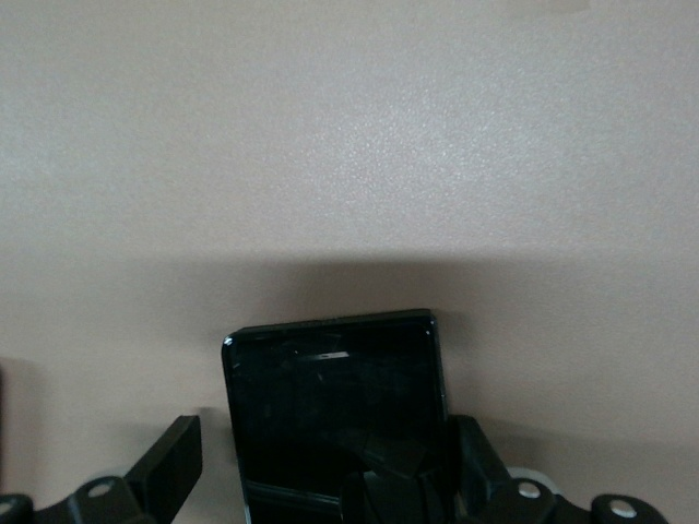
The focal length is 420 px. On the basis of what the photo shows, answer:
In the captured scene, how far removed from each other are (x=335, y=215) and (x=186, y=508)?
0.123 m

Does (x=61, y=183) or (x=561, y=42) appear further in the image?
(x=61, y=183)

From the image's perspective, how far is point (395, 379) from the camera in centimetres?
12.9

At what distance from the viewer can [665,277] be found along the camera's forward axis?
0.129m

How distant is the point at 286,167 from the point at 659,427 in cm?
14.7

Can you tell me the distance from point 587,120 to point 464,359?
0.083 meters

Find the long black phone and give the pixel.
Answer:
[333,415]

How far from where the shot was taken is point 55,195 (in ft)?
0.492

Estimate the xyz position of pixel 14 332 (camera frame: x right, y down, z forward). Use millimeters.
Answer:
(-128, 25, 159)

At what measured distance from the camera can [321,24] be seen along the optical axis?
13.3cm

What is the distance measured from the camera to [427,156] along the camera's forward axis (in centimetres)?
13.4

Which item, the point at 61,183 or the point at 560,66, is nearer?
the point at 560,66

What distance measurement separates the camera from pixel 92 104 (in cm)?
14.4

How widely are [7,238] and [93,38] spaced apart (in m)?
0.079

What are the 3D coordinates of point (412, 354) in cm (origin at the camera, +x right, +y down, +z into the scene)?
(1.8, 2.6, 12.8)

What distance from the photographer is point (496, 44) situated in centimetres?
12.7

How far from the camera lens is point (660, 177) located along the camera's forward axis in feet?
0.414
